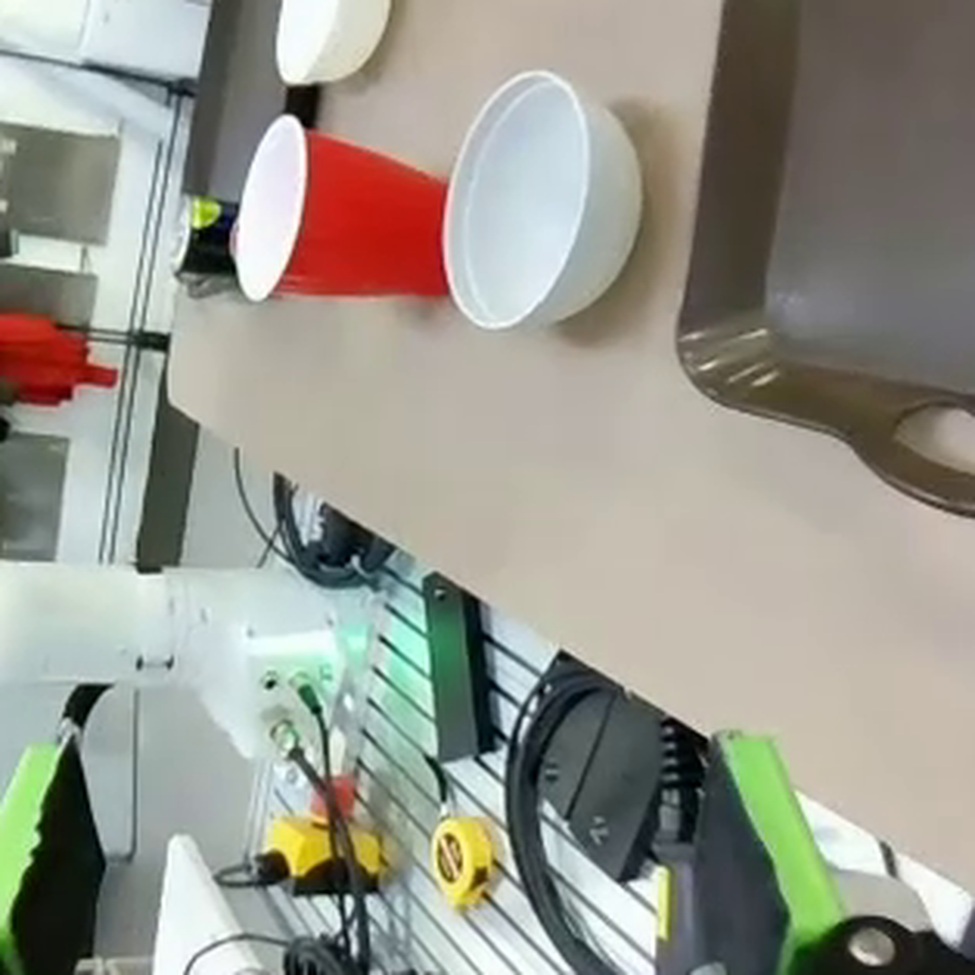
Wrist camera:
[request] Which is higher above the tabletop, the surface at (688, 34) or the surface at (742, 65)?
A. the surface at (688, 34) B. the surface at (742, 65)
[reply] B
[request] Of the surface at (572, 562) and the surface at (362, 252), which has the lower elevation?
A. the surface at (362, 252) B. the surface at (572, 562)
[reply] B
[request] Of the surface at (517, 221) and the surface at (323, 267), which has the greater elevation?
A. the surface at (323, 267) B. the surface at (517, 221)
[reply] A
